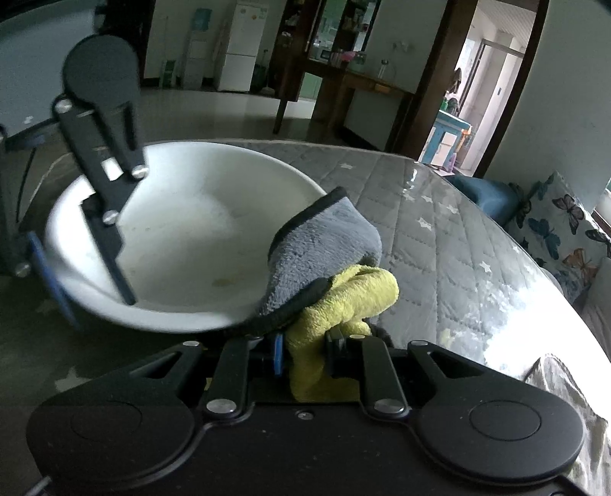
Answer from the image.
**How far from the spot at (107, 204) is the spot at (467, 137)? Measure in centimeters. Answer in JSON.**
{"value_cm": 381.8}

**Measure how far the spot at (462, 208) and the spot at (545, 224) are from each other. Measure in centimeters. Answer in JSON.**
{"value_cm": 117.3}

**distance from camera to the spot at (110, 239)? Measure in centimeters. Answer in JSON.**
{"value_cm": 13.9}

